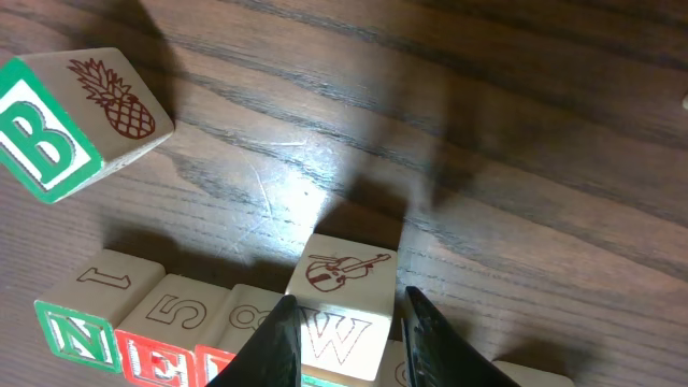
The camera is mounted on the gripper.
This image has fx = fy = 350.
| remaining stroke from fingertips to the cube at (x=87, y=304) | 2.0 centimeters |
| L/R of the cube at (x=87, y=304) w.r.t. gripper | left |
